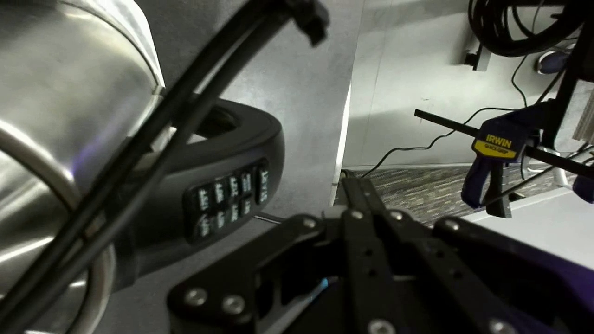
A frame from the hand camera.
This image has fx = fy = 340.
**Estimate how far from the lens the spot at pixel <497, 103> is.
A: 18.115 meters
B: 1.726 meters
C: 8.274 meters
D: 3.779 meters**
B: 1.726 meters

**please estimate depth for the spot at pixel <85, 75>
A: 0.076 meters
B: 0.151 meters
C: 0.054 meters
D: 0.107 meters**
B: 0.151 meters

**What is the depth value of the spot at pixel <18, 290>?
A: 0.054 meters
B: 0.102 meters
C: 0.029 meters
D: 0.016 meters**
B: 0.102 meters

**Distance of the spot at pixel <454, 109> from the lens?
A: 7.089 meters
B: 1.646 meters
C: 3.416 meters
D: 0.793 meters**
B: 1.646 meters

